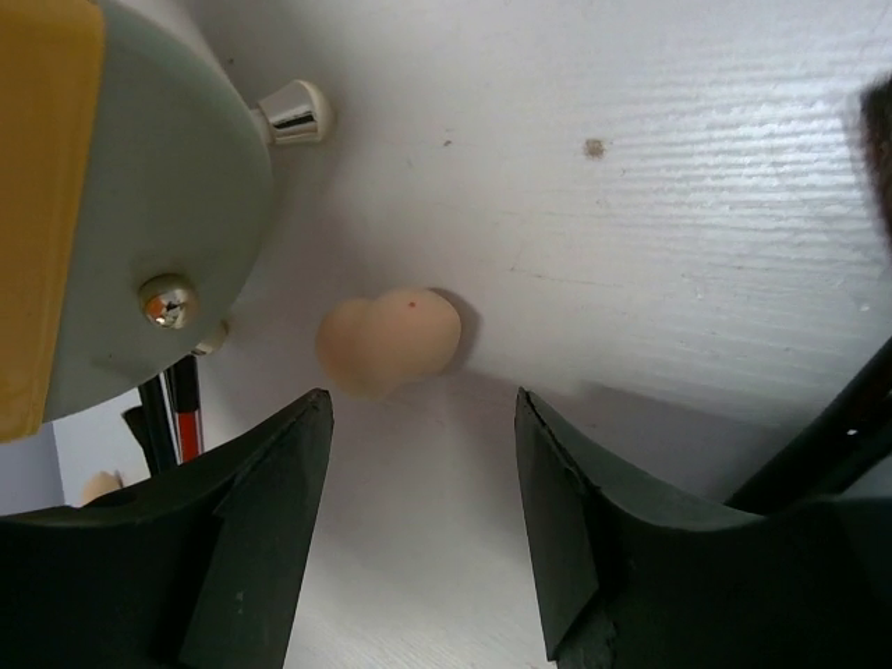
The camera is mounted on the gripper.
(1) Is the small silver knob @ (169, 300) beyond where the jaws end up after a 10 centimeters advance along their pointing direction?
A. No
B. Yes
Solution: A
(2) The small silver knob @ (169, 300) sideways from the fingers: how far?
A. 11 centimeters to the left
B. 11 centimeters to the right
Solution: A
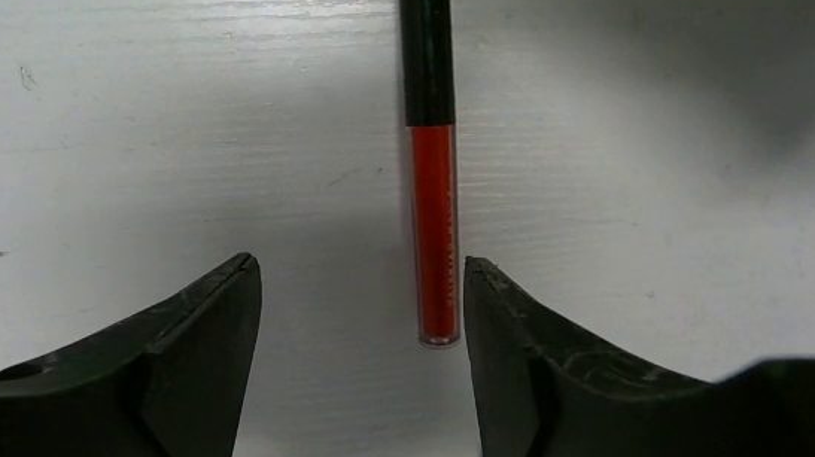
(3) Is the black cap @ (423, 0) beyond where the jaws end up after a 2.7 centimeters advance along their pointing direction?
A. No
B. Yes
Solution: B
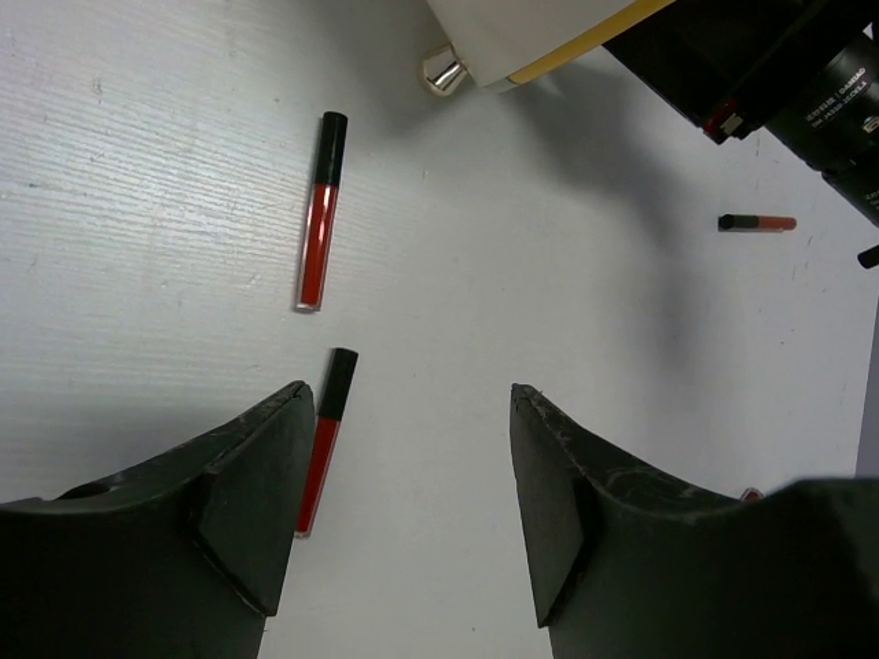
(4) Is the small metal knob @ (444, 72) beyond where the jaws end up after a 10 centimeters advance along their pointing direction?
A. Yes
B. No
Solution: A
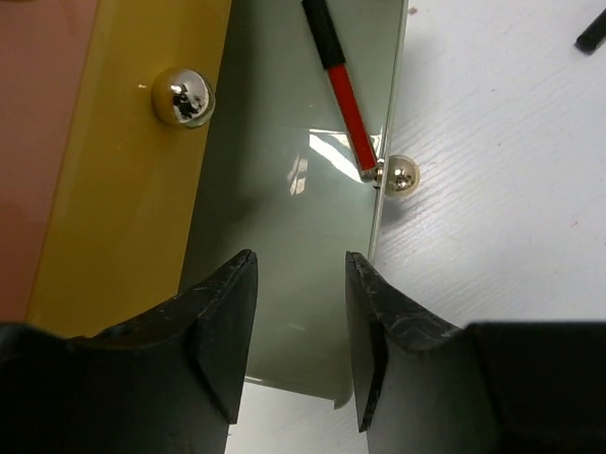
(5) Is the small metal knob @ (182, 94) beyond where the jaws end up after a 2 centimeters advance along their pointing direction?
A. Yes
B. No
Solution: A
